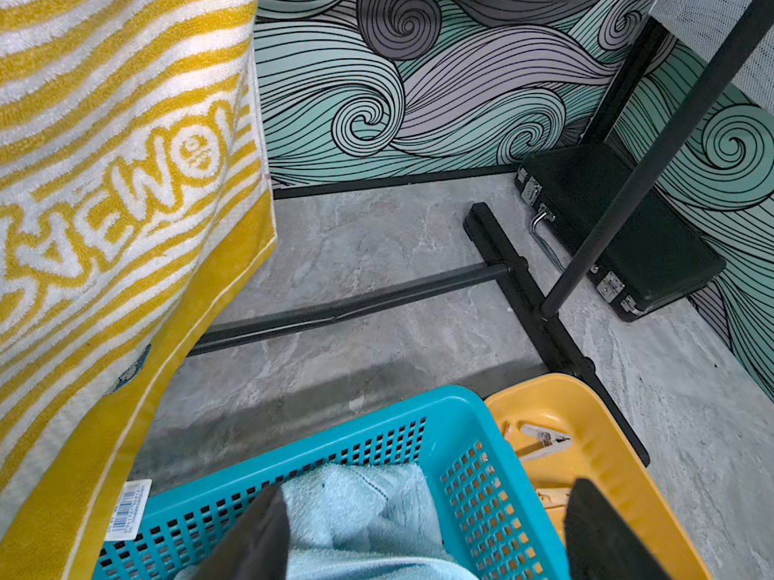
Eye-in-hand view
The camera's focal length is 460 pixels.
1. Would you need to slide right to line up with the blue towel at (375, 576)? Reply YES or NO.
NO
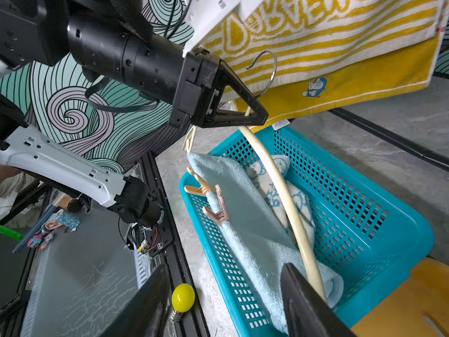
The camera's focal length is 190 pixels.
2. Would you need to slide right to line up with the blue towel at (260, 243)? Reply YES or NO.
YES
